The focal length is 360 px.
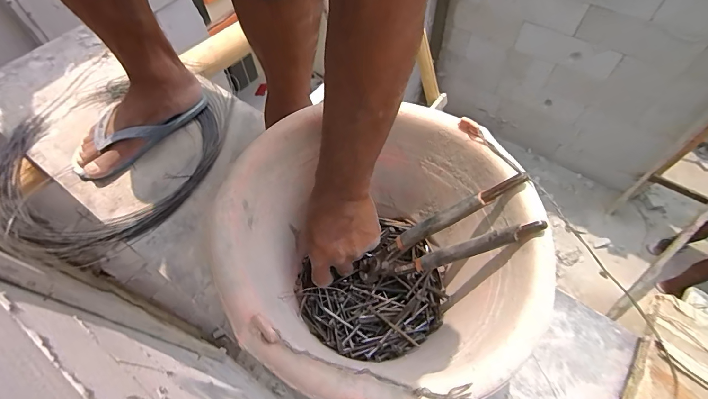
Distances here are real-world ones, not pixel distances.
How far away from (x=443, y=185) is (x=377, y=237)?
0.323 ft

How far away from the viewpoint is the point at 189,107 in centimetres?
64.0

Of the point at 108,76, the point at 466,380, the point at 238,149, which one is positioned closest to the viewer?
the point at 466,380

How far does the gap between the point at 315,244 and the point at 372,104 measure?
16.9 centimetres

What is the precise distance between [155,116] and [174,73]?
76mm

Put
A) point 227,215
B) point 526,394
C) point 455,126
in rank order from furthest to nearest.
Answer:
1. point 526,394
2. point 455,126
3. point 227,215

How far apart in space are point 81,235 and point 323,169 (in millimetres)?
387

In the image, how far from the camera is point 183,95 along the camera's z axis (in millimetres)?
613

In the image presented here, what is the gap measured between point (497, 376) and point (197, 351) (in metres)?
1.518

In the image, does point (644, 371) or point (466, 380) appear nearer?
point (466, 380)

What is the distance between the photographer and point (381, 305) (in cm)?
43.1

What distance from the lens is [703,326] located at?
1.382 ft

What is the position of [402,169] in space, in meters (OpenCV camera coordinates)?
(0.058, -0.036, 0.433)

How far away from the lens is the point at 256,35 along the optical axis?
1.364 feet

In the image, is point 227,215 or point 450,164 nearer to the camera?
point 227,215

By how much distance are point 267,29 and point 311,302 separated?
321mm

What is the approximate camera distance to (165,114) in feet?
1.937

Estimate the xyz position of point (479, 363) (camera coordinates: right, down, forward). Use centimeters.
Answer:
(8.9, 11.7, 25.8)

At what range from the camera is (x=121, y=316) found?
1.028 m

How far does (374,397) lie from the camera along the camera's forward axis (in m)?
0.239

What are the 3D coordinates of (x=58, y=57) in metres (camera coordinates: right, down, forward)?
(-0.596, -0.287, 0.728)

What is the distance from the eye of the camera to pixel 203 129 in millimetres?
623

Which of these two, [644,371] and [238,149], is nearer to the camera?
[644,371]
